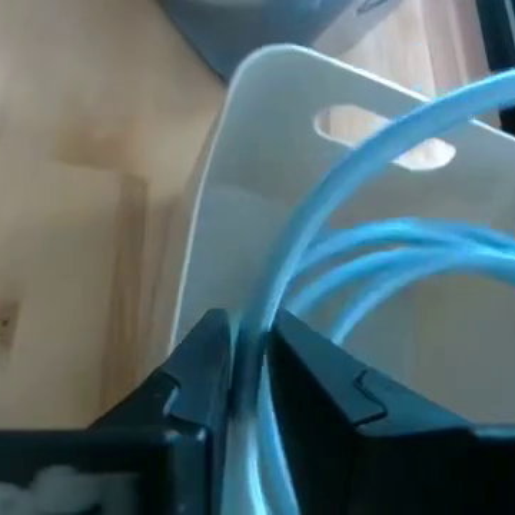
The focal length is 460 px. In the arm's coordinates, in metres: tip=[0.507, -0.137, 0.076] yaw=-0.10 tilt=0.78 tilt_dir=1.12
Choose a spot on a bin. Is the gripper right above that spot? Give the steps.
Bin: pixel (245, 188)
Spot straight below the gripper: (174, 372)
Offset right in the picture ≈ 0.026 m
Offset up in the picture ≈ 0.080 m
Picture right, in the arm's axes = (cos(yaw), sin(yaw)) = (cos(-0.10), sin(-0.10)) = (0.995, -0.100)
Picture up, in the arm's axes = (-sin(yaw), cos(yaw)) = (0.100, 0.995)
Move = offset right · picture right + offset up · picture up = 0.026 · (0.995, -0.100) + 0.080 · (0.100, 0.995) = (0.034, 0.077) m
Goal = tip + move = (0.507, -0.137) + (0.034, 0.077) = (0.541, -0.060) m
Distance to move = √(0.034² + 0.077²) = 0.084 m
Lined up (within 0.02 m)? 0.084 ≥ 0.02, so no
